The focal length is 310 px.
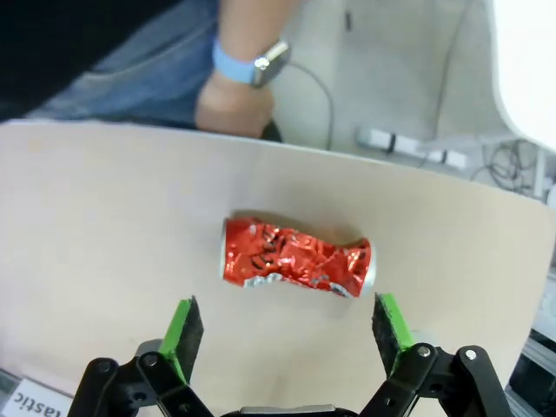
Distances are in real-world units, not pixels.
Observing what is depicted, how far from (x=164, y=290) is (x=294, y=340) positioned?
132mm

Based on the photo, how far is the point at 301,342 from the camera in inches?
11.23

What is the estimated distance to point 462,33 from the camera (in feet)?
3.53

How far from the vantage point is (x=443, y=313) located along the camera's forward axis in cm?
28.6

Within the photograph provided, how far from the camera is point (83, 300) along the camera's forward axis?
0.28 meters

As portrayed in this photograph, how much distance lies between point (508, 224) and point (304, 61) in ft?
3.23

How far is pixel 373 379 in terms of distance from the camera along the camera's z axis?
0.954 ft

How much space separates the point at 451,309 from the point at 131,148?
13.99 inches

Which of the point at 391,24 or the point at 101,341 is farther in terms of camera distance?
the point at 391,24

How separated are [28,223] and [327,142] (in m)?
0.98

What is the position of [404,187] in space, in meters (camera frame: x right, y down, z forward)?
(0.116, -0.026, 0.275)

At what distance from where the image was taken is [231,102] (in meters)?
0.26

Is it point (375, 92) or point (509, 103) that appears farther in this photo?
point (375, 92)

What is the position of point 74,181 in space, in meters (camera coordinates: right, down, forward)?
(-0.204, -0.034, 0.268)

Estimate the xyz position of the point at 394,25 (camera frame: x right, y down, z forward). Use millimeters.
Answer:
(473, -769, 1062)

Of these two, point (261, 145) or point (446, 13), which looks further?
point (446, 13)

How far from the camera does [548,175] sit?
1091 mm

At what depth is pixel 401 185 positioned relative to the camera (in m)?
0.28

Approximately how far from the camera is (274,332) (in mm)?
284

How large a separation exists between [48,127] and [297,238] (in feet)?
0.93

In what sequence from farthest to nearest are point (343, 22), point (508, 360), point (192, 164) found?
point (343, 22) > point (508, 360) > point (192, 164)

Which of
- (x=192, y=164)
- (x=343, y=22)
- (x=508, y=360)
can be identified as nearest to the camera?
(x=192, y=164)

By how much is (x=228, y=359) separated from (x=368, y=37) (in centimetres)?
120.3
